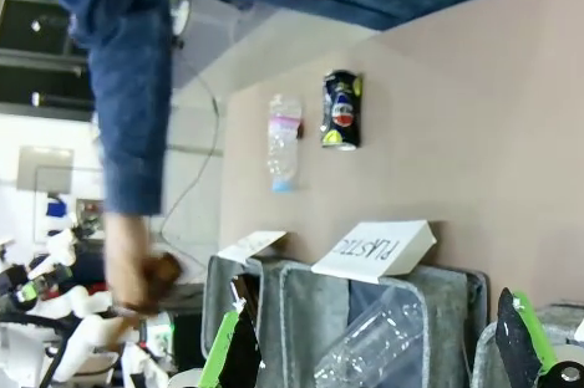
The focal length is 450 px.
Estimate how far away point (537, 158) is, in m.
0.436
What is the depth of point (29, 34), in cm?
437.6
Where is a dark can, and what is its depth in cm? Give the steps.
Position in the image: (341, 85)
Edge pixels: (340, 149), (342, 70)
Size in the image = sqrt((342 - 340)^2 + (149 - 70)^2) = 79 px
True size: about 11.6 cm
Distance from the camera = focal length * true size / size in the image = 450 * 11.6 / 79 = 66.1 cm
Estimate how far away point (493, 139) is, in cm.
48.0
